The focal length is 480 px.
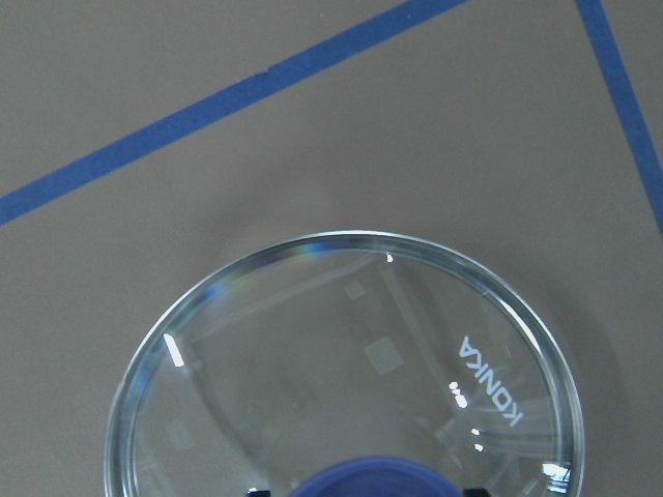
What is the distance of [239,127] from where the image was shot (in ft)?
0.67

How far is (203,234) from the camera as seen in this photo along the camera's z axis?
0.689 feet

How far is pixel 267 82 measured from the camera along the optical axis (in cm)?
20.1

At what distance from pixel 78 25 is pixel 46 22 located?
0.01 metres

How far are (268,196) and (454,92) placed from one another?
9.1 centimetres

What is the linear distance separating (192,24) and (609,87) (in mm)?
180

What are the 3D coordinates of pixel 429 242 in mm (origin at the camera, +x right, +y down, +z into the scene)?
(43, -3, 209)

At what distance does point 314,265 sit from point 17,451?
164mm

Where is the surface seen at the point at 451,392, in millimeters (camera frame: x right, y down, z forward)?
(53, 64, 214)

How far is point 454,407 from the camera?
21.5 centimetres

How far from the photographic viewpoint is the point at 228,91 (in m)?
0.20

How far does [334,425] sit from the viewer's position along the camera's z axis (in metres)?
0.22

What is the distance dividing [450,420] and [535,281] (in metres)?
0.07

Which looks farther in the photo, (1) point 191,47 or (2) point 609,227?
(2) point 609,227

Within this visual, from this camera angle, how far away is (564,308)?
22.4 centimetres

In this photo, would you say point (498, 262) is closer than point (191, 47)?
No

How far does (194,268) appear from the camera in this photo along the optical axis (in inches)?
8.36

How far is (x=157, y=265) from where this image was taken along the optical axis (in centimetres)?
21.1

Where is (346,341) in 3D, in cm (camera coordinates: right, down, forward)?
(0.7, 4.0, 21.2)

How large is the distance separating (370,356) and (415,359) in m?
0.02
